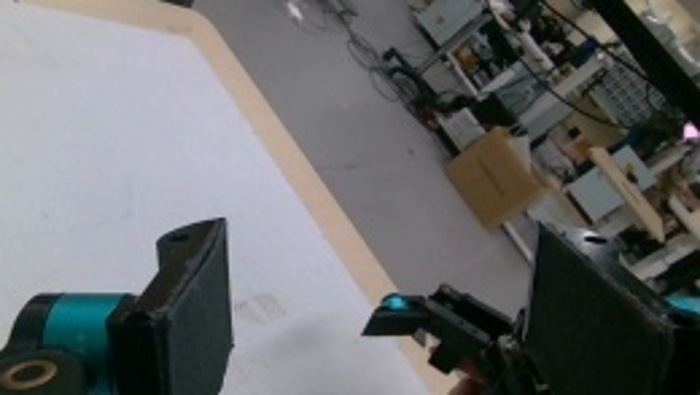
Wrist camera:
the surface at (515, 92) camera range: 360.2 centimetres
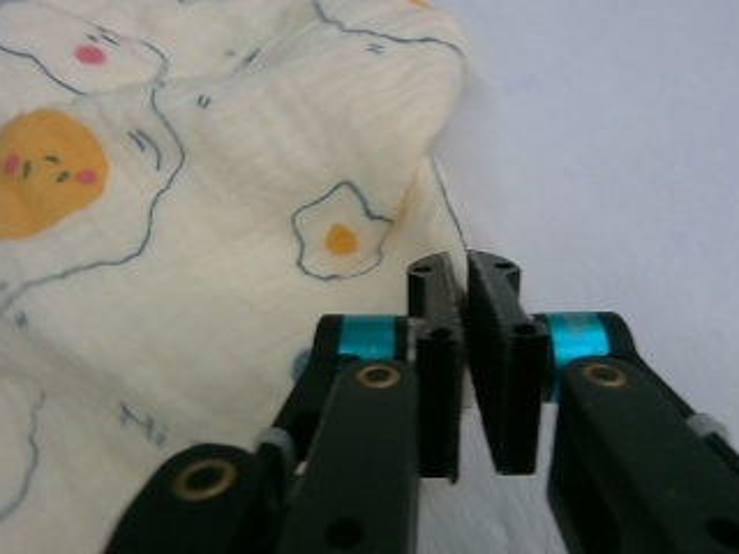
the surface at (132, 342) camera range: 11.7 centimetres
